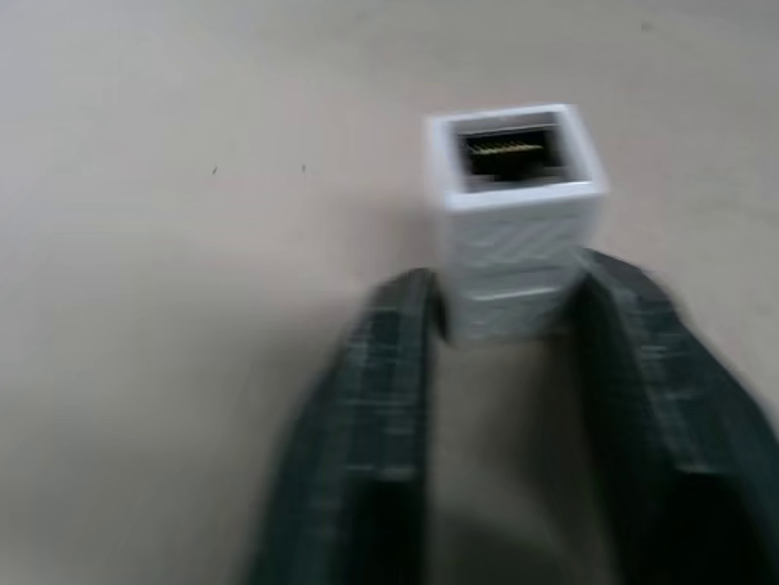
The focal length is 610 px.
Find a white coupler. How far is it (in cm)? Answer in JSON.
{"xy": [514, 222], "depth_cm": 8.5}
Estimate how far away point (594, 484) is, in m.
0.082
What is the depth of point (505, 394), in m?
0.088
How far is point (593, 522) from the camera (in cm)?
7.8
